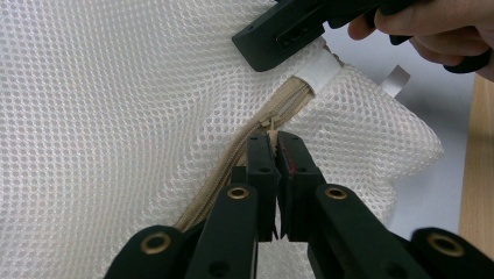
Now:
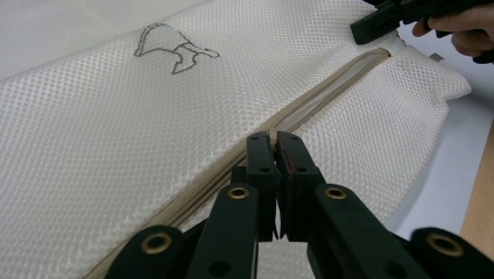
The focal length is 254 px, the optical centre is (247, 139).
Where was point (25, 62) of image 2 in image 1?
out of view
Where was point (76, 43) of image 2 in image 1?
out of view
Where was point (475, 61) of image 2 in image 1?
[450, 69]
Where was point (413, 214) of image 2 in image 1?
out of view
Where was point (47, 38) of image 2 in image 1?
out of view
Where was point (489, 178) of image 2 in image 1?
hidden
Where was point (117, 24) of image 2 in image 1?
out of view
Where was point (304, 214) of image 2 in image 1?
on the gripper
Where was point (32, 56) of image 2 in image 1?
out of view
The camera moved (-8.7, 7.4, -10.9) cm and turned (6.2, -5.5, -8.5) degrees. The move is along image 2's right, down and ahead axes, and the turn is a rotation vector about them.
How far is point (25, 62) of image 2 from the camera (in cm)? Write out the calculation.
Match in image 1: out of view, so can't triangulate
Estimated depth ≈ 25.6 cm
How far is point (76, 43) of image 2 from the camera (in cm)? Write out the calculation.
Match in image 1: out of view, so can't triangulate
Estimated depth ≈ 28.6 cm
